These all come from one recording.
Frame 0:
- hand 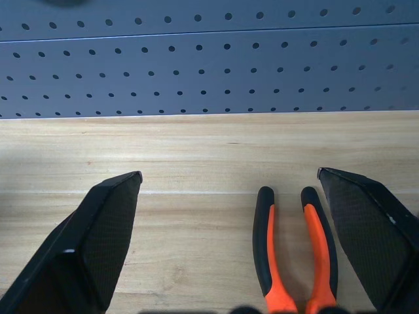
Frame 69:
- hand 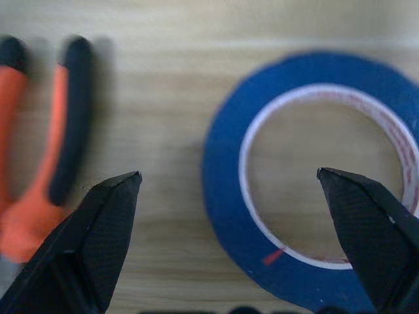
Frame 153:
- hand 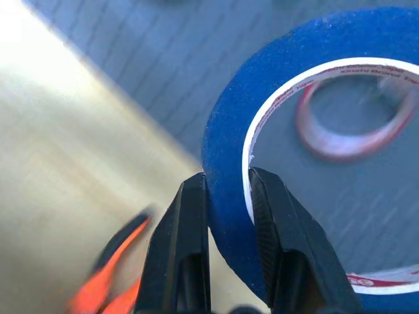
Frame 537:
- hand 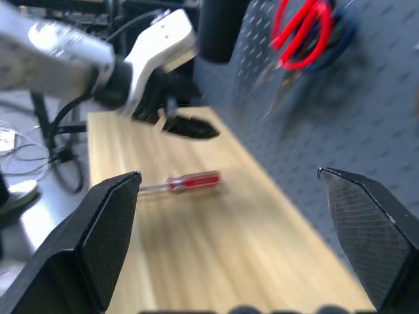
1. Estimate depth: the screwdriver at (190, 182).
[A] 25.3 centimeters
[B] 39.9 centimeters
[B] 39.9 centimeters
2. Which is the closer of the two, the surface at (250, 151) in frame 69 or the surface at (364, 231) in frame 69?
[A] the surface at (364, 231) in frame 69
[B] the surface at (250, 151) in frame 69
[A] the surface at (364, 231) in frame 69
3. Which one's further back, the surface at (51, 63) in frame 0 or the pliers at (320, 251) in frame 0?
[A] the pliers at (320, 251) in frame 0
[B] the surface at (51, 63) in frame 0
[B] the surface at (51, 63) in frame 0
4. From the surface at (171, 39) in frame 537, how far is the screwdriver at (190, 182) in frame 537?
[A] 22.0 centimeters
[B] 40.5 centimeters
[A] 22.0 centimeters
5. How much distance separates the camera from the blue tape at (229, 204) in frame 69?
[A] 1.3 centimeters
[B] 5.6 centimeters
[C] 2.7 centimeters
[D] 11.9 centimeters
[D] 11.9 centimeters
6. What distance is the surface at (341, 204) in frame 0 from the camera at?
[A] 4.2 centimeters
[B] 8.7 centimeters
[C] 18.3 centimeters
[B] 8.7 centimeters
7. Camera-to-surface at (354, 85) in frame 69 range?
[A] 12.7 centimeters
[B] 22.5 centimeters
[A] 12.7 centimeters
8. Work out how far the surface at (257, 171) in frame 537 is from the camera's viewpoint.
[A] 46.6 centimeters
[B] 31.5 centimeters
[A] 46.6 centimeters
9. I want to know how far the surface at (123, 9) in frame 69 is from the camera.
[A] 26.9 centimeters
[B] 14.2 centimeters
[B] 14.2 centimeters
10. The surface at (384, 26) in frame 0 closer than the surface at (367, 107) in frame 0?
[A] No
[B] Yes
[B] Yes
